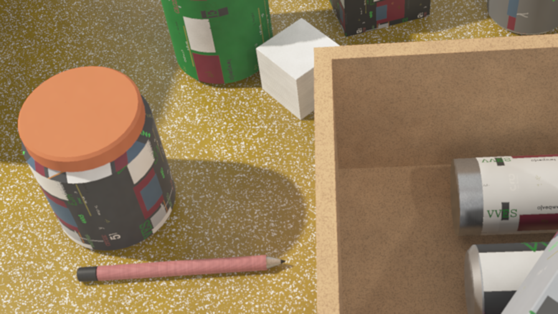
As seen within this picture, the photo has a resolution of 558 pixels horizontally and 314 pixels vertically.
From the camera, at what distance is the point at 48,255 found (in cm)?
62.0

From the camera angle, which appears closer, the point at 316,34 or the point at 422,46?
the point at 422,46

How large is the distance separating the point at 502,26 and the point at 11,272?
43.1 cm

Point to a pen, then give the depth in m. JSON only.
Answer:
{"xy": [177, 268], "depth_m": 0.592}

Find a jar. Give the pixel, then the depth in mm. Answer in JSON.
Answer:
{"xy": [98, 157], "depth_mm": 537}

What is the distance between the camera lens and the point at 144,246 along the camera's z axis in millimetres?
617

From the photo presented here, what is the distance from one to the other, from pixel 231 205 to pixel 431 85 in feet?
0.563

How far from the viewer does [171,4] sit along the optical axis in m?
0.646

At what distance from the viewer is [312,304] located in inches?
22.69

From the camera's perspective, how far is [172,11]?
2.142 feet

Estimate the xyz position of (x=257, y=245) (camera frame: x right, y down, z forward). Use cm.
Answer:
(-1.5, 6.2, 60.9)

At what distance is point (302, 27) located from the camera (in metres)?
0.672

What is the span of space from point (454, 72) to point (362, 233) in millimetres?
130

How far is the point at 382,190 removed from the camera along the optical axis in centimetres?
62.4

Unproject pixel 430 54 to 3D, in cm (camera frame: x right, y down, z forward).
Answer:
(9.6, -6.5, 54.3)

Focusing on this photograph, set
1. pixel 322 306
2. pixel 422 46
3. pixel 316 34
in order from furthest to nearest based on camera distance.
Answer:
1. pixel 316 34
2. pixel 422 46
3. pixel 322 306

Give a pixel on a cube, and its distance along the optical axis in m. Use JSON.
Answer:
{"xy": [292, 66], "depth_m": 0.647}

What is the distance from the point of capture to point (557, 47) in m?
0.536

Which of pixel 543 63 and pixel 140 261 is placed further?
pixel 140 261

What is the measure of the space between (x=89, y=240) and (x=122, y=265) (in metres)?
0.030
